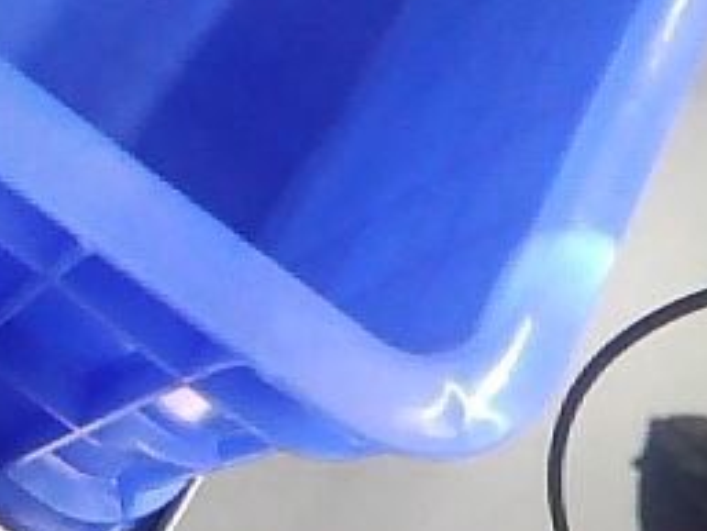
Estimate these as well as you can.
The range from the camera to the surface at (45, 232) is 19.9 centimeters.
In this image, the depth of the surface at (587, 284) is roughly 21.4 centimeters.
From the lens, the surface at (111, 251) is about 16.9 centimeters away.
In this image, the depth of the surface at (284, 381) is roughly 18.1 centimeters.
